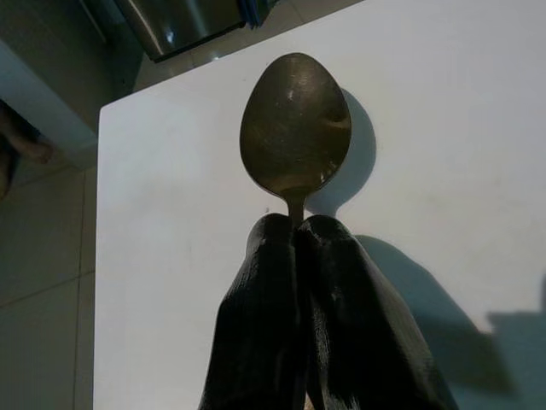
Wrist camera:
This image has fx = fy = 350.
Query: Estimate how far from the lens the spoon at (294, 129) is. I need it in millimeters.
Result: Roughly 139 millimeters from the viewpoint.
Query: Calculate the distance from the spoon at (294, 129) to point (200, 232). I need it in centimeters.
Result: It's about 5.6 centimeters.
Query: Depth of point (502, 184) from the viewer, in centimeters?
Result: Estimated at 11.5 centimeters.
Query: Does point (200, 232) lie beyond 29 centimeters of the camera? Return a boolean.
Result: False
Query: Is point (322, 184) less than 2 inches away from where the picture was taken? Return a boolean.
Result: False
